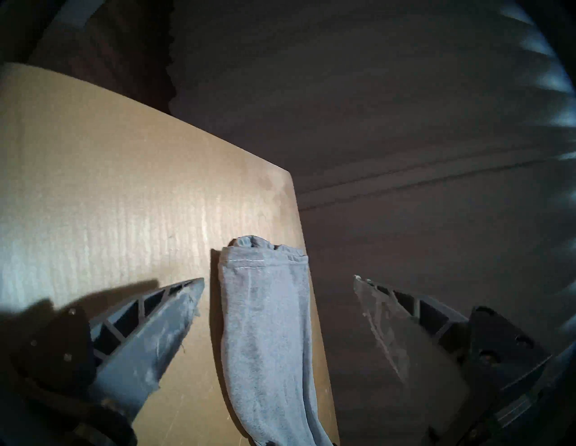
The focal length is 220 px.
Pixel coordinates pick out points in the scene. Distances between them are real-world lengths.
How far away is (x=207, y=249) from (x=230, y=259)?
2.3 centimetres

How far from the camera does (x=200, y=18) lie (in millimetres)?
1092

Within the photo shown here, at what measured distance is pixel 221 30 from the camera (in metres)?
1.047

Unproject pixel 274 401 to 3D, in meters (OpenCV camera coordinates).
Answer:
(-0.011, 0.196, 0.215)

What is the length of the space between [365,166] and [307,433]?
2.913 ft

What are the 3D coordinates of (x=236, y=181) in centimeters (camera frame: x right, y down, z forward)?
(-5.6, -4.7, 25.6)

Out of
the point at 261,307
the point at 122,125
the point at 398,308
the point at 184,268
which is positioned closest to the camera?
the point at 398,308

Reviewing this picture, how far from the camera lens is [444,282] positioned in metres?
0.838

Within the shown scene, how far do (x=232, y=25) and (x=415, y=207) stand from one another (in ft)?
4.286

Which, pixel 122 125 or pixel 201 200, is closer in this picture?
pixel 122 125

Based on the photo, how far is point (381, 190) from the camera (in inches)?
35.05

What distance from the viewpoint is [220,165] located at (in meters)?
0.230

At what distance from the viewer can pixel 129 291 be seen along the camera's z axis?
11.6 centimetres

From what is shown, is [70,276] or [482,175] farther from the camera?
[482,175]

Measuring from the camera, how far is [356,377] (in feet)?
3.156

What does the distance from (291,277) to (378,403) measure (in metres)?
1.089

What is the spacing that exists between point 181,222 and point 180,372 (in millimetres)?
107

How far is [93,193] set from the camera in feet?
0.350

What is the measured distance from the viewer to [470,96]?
2.406 feet

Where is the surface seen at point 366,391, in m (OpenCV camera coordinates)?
(0.399, 0.825, 0.945)

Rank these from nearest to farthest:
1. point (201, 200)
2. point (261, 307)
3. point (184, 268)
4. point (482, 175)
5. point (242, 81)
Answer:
point (184, 268), point (201, 200), point (261, 307), point (482, 175), point (242, 81)

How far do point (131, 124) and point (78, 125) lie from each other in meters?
0.039
